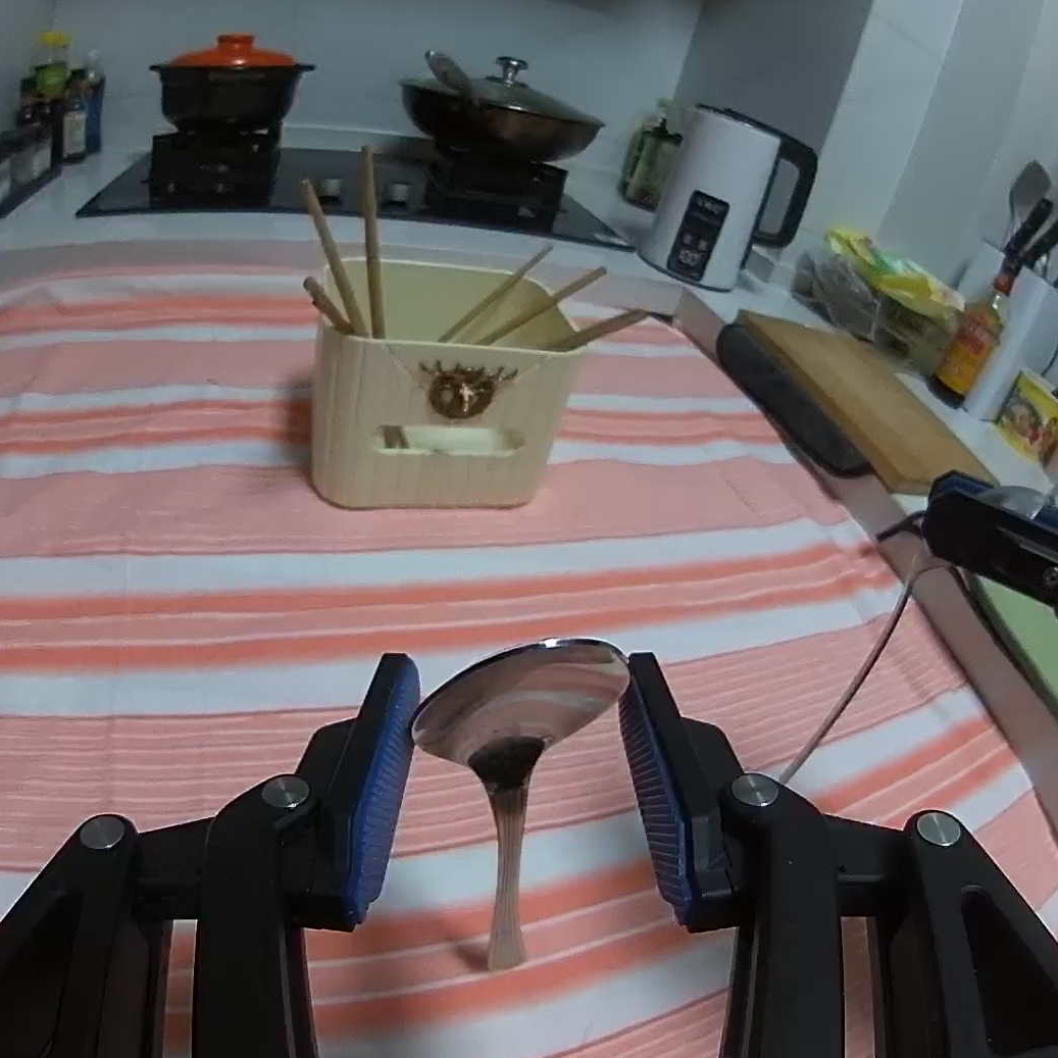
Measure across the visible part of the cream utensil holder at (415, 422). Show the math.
Real span: about 15.5 cm
Edge pixels: (315, 379), (567, 400)
Span in pixels = sqrt((567 - 315)^2 + (400 - 379)^2) = 253 px
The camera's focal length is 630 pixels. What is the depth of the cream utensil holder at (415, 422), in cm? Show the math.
Distance = focal length * real span / span in pixels = 630 * 15.5 / 253 = 38.6 cm
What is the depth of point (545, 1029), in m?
0.195
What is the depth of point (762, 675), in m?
0.375
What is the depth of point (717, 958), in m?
0.231
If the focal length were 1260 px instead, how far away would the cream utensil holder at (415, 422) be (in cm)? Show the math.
Distance = focal length * real span / span in pixels = 1260 * 15.5 / 253 = 77.2 cm
